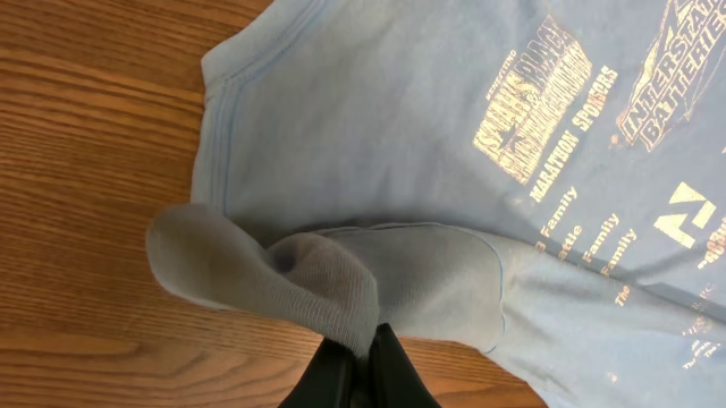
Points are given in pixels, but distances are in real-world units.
The estimated distance from pixel x=689, y=307 to pixel x=693, y=30 is 0.206 metres.
Pixel x=395, y=205 lies at a distance from pixel x=566, y=347 of about 0.172 metres.
The z-distance from the camera to pixel x=689, y=307 is 0.287 metres.
Measured point to point, pixel x=85, y=151 and pixel x=32, y=105 are 0.034 metres apart.
Of pixel x=85, y=151 and pixel x=693, y=30, the one with the larger depth is pixel x=693, y=30.
The distance from the camera to pixel x=32, y=105 comes out to 0.199 metres.
